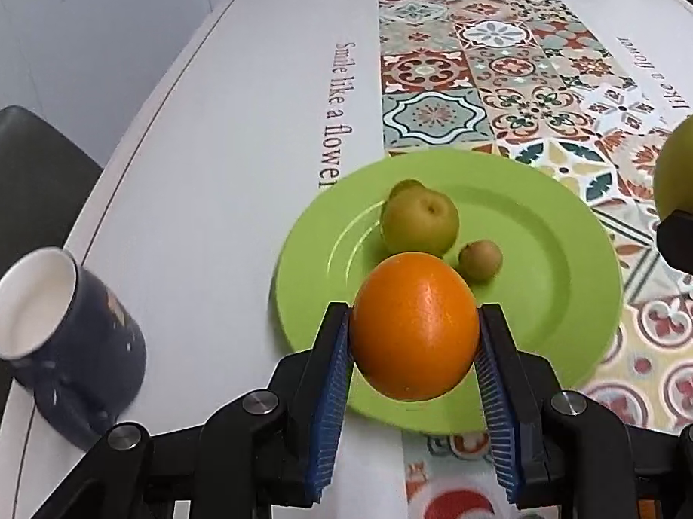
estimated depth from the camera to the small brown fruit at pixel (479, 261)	280 millimeters.
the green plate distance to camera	284 millimeters.
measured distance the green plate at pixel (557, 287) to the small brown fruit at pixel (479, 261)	56 millimeters.
